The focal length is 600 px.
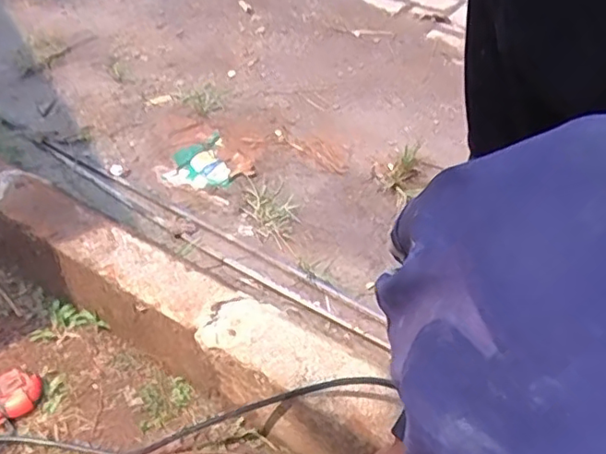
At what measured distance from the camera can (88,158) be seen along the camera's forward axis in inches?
42.63

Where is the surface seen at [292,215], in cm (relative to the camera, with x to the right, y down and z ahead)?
(-1.7, -1.9, 96.8)

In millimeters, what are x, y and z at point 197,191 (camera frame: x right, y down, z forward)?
(-181, -61, 1025)

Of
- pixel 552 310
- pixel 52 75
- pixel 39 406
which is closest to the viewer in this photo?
pixel 552 310

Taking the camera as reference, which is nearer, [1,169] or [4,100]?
[1,169]

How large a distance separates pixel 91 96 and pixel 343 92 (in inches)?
20.90

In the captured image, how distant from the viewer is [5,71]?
1.321 meters

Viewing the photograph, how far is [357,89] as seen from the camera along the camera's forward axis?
128.6 centimetres

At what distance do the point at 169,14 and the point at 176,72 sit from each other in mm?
348

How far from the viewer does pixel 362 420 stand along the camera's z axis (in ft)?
1.965

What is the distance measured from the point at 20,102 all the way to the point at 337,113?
642 millimetres

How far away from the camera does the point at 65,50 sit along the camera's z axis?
1.401 m

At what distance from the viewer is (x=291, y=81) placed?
1.303 metres

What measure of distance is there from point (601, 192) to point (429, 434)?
0.298ft

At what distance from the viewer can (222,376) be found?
0.690 meters

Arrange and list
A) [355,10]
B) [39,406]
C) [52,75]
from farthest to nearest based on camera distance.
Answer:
[355,10], [52,75], [39,406]

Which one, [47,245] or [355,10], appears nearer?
[47,245]

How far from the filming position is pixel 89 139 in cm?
113.5

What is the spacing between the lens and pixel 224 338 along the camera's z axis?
2.185 feet

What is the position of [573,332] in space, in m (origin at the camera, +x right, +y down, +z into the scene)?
(0.069, 0.027, 0.151)

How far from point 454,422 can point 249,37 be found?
140.7 cm

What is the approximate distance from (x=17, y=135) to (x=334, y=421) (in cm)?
82.3

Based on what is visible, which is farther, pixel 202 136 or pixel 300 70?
pixel 300 70
